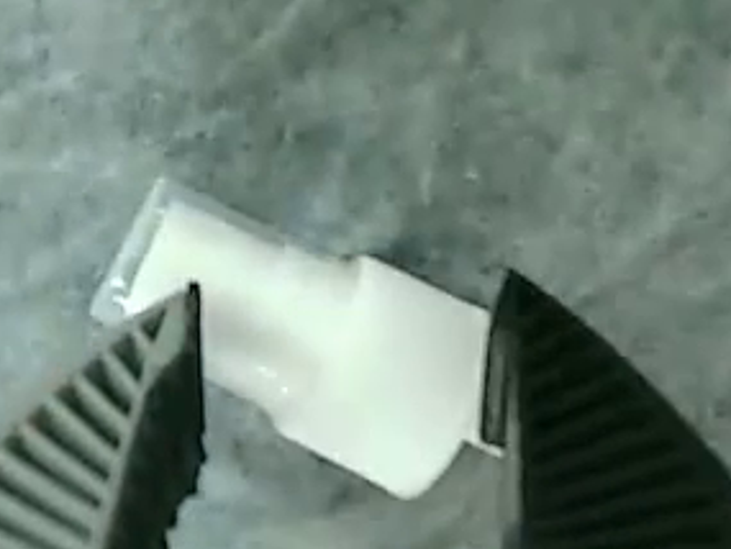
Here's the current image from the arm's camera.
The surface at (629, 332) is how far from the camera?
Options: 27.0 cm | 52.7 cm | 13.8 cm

13.8 cm

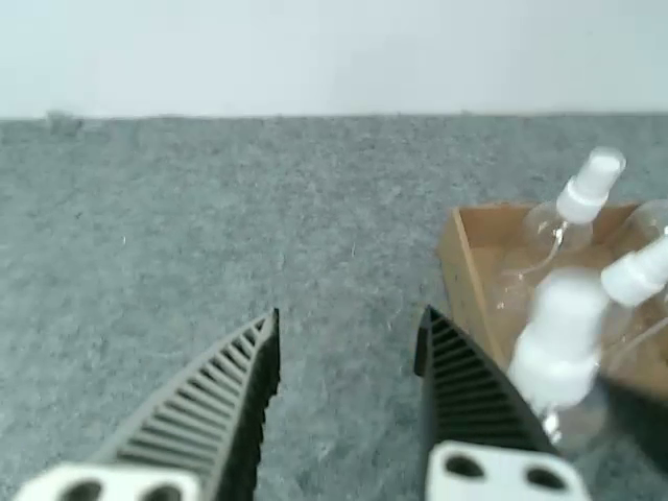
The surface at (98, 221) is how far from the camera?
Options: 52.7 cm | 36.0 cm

36.0 cm

